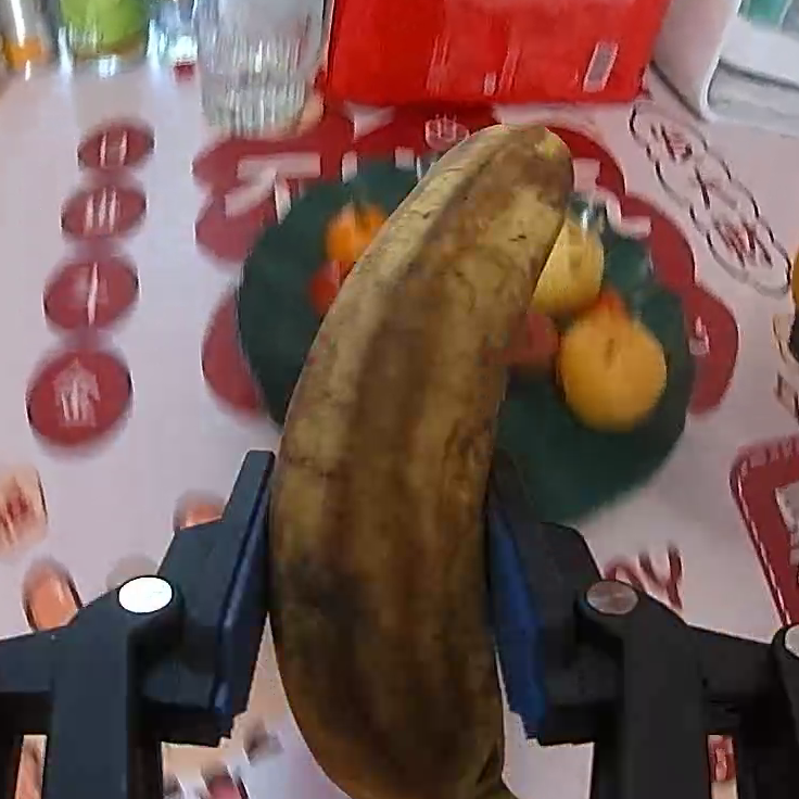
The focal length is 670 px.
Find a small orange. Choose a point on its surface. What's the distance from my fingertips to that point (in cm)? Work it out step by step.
Where the fingertips would meet: at (366, 476), depth ≈ 13.1 cm
Small orange: at (350, 226), depth ≈ 35.1 cm
Forward = object depth − fingertip depth = 35.1 − 13.1 = 22.0 cm
Right of the fingertips ≈ -0.9 cm
Down from the fingertips ≈ -7.5 cm
Straight-line distance = √(forward² + right² + down²) = √(22.0² + (-0.9)² + (-7.5)²) = 23.3 cm
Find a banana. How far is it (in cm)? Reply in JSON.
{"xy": [385, 661], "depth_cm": 8.5}
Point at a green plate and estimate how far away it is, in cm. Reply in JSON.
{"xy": [573, 466], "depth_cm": 29.8}
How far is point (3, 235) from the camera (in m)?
0.37
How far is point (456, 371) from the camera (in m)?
0.11
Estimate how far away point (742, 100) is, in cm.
53.5
